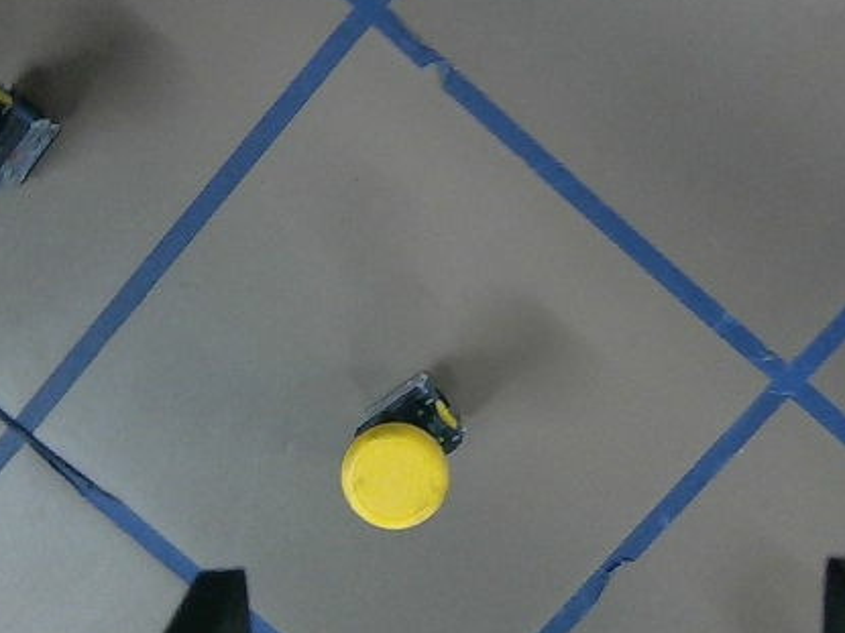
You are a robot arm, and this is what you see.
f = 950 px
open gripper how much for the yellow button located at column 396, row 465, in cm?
I'd estimate 3.8 cm.
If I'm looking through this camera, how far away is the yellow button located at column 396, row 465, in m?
Approximately 0.339 m.
